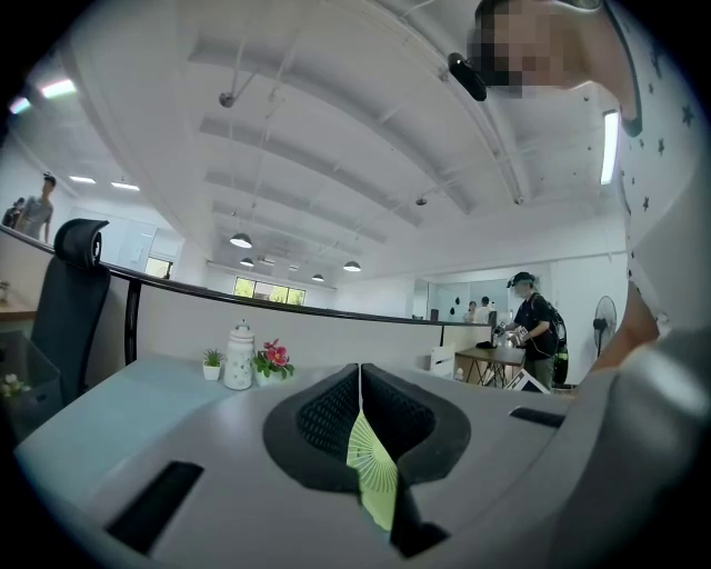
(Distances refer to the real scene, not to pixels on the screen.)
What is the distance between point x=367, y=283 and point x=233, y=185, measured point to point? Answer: 4.91 m.
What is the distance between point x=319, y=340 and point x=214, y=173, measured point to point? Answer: 4.82 m.
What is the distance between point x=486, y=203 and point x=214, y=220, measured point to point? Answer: 7.61 m.
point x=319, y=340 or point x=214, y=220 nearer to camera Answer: Point x=319, y=340.
